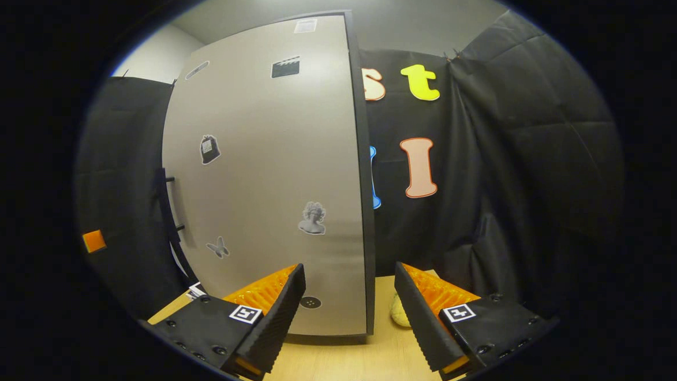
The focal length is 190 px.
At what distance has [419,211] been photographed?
0.780 meters

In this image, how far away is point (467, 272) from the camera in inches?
27.25

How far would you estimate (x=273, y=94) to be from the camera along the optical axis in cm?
22.2

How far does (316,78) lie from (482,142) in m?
0.809

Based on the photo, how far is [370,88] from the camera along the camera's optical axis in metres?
0.706

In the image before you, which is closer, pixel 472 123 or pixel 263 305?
pixel 263 305

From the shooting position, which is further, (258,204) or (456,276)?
(456,276)

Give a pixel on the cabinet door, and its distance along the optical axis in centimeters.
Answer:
(268, 174), 24.1 centimeters

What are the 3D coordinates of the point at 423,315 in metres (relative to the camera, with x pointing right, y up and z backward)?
(0.042, -0.073, -0.066)

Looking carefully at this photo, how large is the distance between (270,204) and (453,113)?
95.0 centimetres

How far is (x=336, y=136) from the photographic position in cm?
23.1

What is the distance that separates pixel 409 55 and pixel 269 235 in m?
1.141

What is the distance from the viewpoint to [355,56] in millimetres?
207

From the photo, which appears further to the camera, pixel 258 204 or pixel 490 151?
pixel 490 151

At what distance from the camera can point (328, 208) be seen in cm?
24.6

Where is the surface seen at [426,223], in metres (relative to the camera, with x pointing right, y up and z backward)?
(0.414, -0.180, -0.793)

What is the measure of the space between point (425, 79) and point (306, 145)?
90.3 cm

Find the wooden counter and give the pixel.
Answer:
(348, 359)

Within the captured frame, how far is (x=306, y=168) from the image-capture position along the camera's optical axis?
0.239 metres
